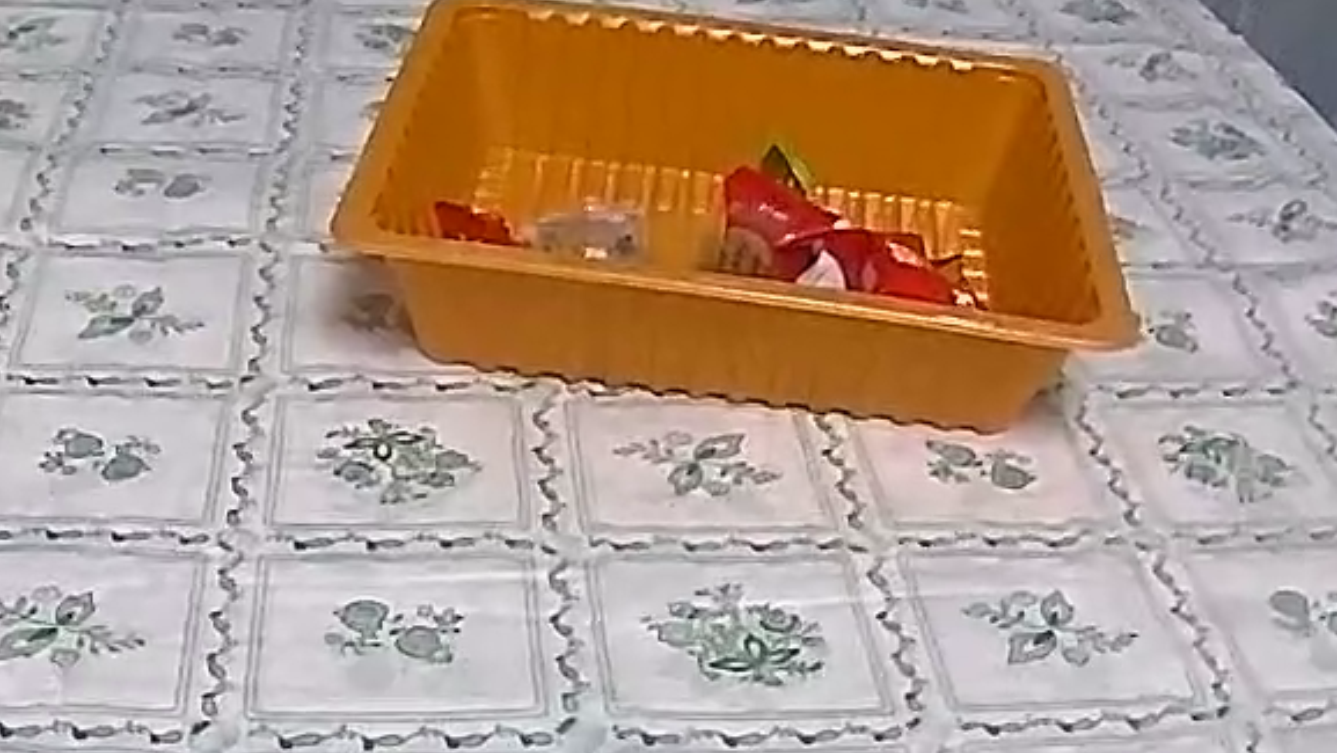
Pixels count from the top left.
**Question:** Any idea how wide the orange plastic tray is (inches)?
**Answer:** 10.8

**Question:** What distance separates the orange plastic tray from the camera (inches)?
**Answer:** 23.2

